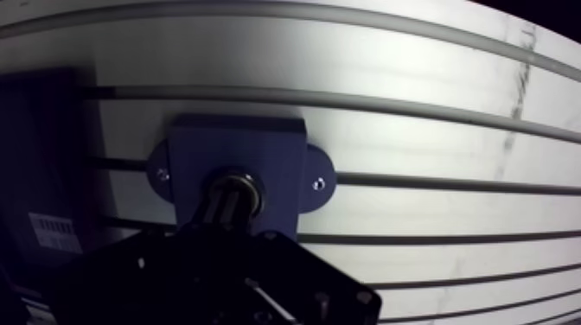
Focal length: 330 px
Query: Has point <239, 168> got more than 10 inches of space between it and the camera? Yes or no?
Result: no
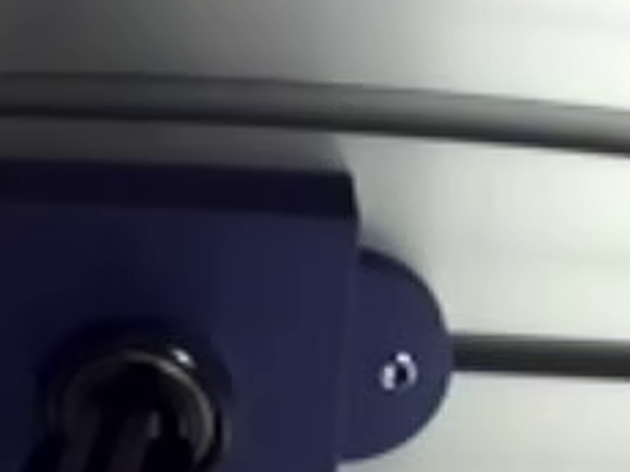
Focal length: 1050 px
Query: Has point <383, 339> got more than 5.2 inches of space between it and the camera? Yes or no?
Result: yes
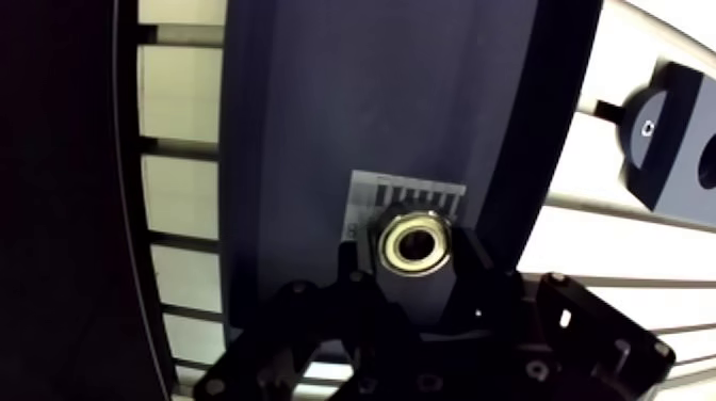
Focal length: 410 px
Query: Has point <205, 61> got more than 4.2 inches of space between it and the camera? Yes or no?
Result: yes
